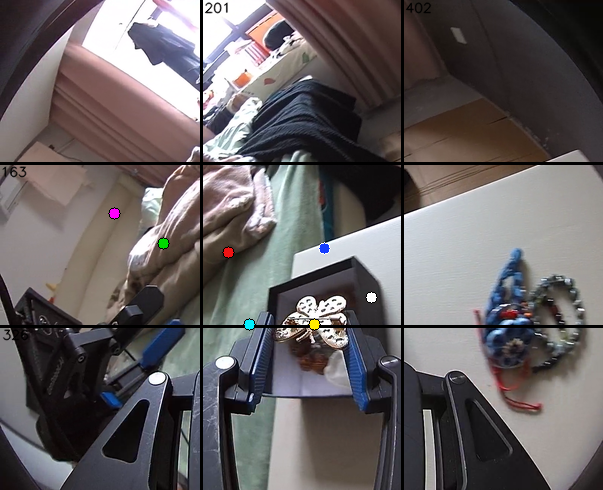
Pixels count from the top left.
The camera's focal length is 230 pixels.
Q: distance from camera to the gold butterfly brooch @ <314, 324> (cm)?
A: Its depth is about 12.3cm.
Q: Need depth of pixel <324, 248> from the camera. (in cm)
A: Looks like 30.1cm.
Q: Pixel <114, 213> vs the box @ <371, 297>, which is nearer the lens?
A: It's the box @ <371, 297>.
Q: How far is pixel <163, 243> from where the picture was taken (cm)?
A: Roughly 51.3cm from the viewpoint.
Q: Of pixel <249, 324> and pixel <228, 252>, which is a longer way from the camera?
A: Pixel <228, 252> is farther.
